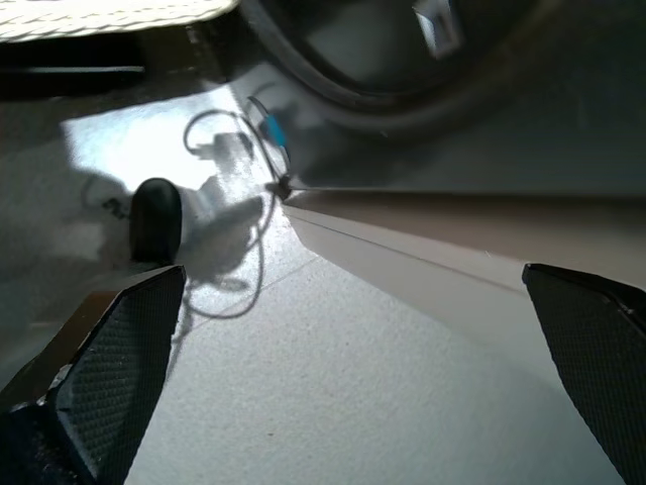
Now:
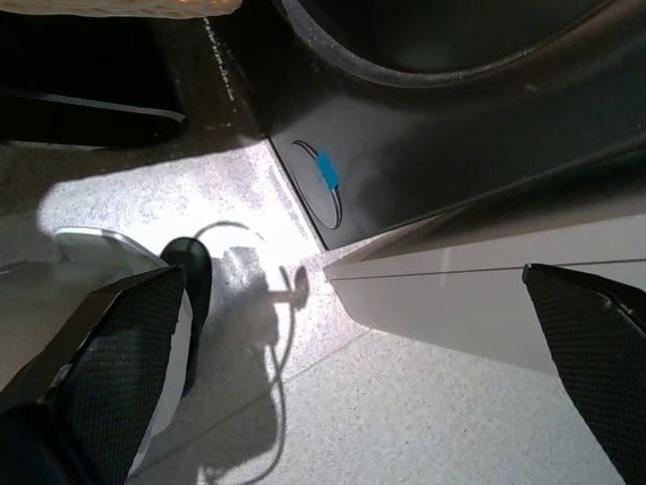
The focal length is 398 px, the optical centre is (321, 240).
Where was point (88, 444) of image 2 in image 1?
on the gripper
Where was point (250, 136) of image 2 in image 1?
[213, 80]
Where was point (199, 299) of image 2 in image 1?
[172, 233]
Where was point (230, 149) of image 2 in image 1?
[194, 93]
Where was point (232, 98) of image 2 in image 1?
[193, 40]
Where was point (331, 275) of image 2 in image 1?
[287, 211]
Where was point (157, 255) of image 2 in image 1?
[133, 193]
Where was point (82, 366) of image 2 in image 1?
on the gripper
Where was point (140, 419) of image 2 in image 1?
on the gripper
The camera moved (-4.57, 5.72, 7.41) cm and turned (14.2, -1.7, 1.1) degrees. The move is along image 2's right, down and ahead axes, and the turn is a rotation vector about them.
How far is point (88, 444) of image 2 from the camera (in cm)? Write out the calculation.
In image 1: it moves with the camera, so can't triangulate
Estimated depth: about 6.4 cm
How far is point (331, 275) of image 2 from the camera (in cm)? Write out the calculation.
In image 1: (287, 211)
Lens distortion: small
Corrected for the turn = (287, 211) rotated by (-14.2, 1.7, -1.1) degrees = (299, 311)
Parallax in y = 311 - 275 = 36 px
Pixels from centre = 311 - 240 = 71 px
Depth = (focal length * move down - pixels from centre * move ahead) / parallax = (398 * 5.72 - 71 * 7.41) / 36 = (2276.56 - 526.11) / 36 = 1750.45 / 36 = 48.6 cm
